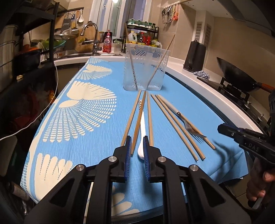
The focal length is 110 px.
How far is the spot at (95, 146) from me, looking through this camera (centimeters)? 15.6
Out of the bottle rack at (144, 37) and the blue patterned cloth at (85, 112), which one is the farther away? bottle rack
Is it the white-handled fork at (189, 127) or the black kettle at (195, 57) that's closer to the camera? white-handled fork
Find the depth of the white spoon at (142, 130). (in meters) 0.197
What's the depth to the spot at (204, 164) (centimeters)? 14.5
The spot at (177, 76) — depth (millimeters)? 540
